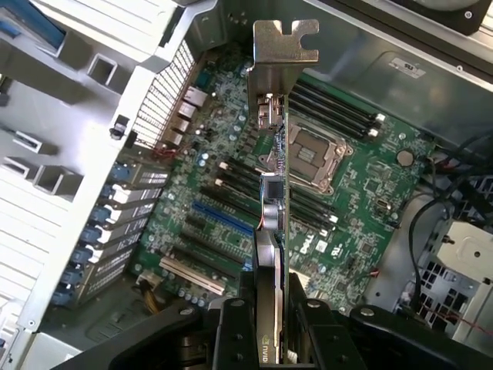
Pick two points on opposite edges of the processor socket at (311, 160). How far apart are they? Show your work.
Physical span ~ 7.1 cm
Opposite edges: (303, 184), (323, 131)
Span in the image = sqrt((323 - 303)**2 + (184 - 131)**2) = 57 px
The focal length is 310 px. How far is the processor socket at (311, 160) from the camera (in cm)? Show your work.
Distance = focal length * physical span / span in the image = 310 * 7.1 / 57 = 38.6 cm
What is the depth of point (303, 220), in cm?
38.0
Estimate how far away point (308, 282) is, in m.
0.382
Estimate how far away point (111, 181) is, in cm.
26.4
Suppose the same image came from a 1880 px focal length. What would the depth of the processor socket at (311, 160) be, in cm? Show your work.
Distance = focal length * physical span / span in the image = 1880 * 7.1 / 57 = 234.2 cm
